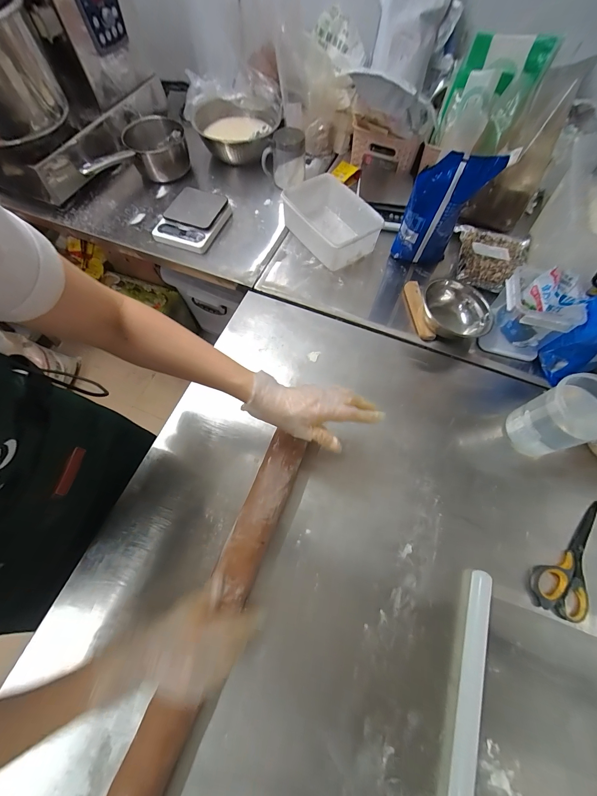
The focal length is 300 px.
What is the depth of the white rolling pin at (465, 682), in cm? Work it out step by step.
Edges: (475, 569), (456, 795)
Physical size parallel to the image plane: about 28.9 cm
Size in pixels = sqrt((475 - 456)^2 + (795 - 569)^2) = 227 px
Depth = focal length * physical size / size in pixels = 300 * 28.9 / 227 = 38.2 cm
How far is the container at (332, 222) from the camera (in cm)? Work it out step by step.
Edges: (298, 185), (367, 255)
Physical size parallel to the image plane: about 23.5 cm
Size in pixels = sqrt((367 - 298)^2 + (255 - 185)^2) = 98 px
Depth = focal length * physical size / size in pixels = 300 * 23.5 / 98 = 71.9 cm
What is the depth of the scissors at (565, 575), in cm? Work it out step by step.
Edges: (592, 503), (582, 622)
Physical size parallel to the image plane: about 18.3 cm
Size in pixels = sqrt((592 - 582)^2 + (622 - 503)^2) = 119 px
Depth = focal length * physical size / size in pixels = 300 * 18.3 / 119 = 46.1 cm
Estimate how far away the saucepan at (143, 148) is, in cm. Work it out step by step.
Edges: (83, 163), (186, 175)
Physical size parallel to the image plane: about 26.4 cm
Size in pixels = sqrt((186 - 83)^2 + (175 - 163)^2) = 104 px
Depth = focal length * physical size / size in pixels = 300 * 26.4 / 104 = 76.2 cm
